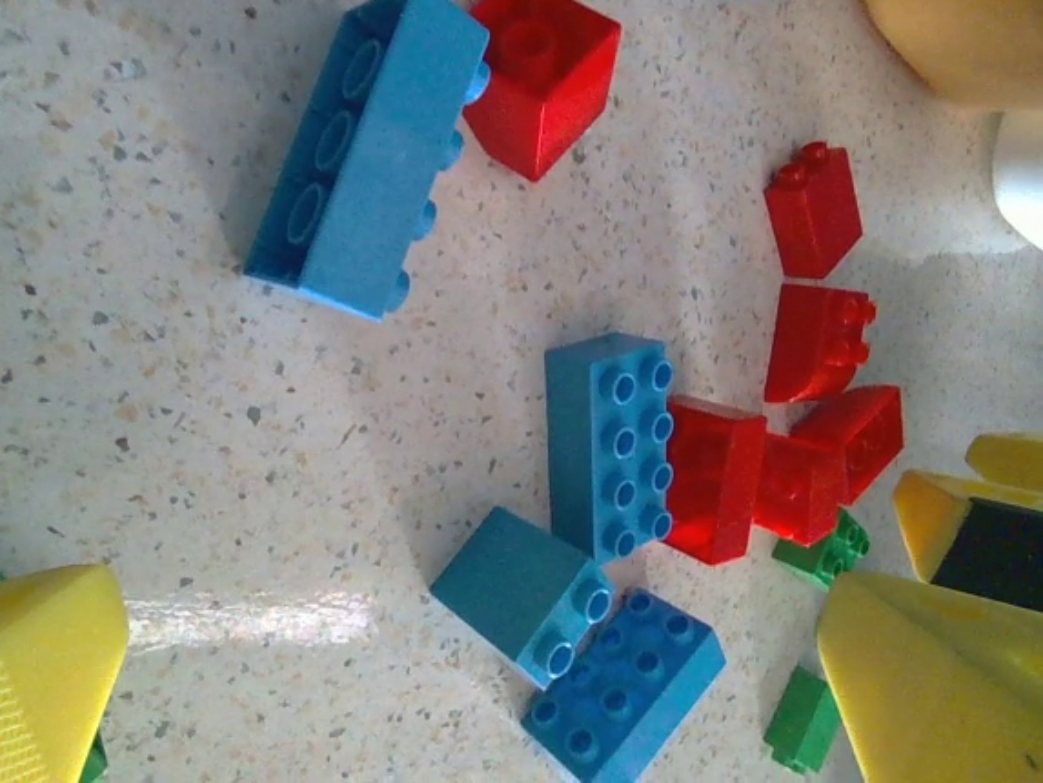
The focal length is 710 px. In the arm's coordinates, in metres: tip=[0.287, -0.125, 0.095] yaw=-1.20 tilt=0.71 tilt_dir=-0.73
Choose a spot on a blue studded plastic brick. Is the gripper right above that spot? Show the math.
Blue studded plastic brick: pixel (348, 208)
Going straight down, the gripper lands at: (245, 444)
Offset right in the image ~ 0.010 m
Offset up in the image ~ 0.052 m
Image right, in the arm's axes = (cos(yaw), sin(yaw)) = (cos(-1.20), sin(-1.20)) = (0.362, -0.932)
Image up, in the arm's axes = (-sin(yaw), cos(yaw)) = (0.932, 0.362)
Move = offset right * image right + offset up * image up = 0.010 * (0.362, -0.932) + 0.052 * (0.932, 0.362) = (0.052, 0.010) m
New position = tip + move = (0.287, -0.125) + (0.052, 0.010) = (0.339, -0.115) m
Distance to move = sqrt(0.052**2 + 0.010**2) = 0.053 m
Lined up (within 0.02 m)? 0.053 >= 0.02, so no
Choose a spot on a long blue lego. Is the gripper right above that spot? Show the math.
Long blue lego: pixel (603, 720)
Going straight down, the gripper lands at: (245, 444)
Offset right in the image ~ 0.099 m
Offset up in the image ~ -0.102 m
Image right, in the arm's axes = (cos(yaw), sin(yaw)) = (cos(-1.20), sin(-1.20)) = (0.362, -0.932)
Image up, in the arm's axes = (-sin(yaw), cos(yaw)) = (0.932, 0.362)
Move = offset right * image right + offset up * image up = 0.099 * (0.362, -0.932) + (-0.102) * (0.932, 0.362) = (-0.059, -0.129) m
New position = tip + move = (0.287, -0.125) + (-0.059, -0.129) = (0.228, -0.254) m
Distance to move = sqrt((-0.059)**2 + (-0.129)**2) = 0.142 m
Lined up (within 0.02 m)? 0.142 >= 0.02, so no
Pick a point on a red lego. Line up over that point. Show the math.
Red lego: pixel (552, 53)
Going straight down, the gripper lands at: (245, 444)
Offset right in the image ~ 0.069 m
Offset up in the image ~ 0.088 m
Image right, in the arm's axes = (cos(yaw), sin(yaw)) = (cos(-1.20), sin(-1.20)) = (0.362, -0.932)
Image up, in the arm's axes = (-sin(yaw), cos(yaw)) = (0.932, 0.362)
Move = offset right * image right + offset up * image up = 0.069 * (0.362, -0.932) + 0.088 * (0.932, 0.362) = (0.107, -0.032) m
New position = tip + move = (0.287, -0.125) + (0.107, -0.032) = (0.394, -0.157) m
Distance to move = sqrt(0.107**2 + (-0.032)**2) = 0.112 m
Lined up to begin with (within 0.02 m)? 0.112 >= 0.02, so no
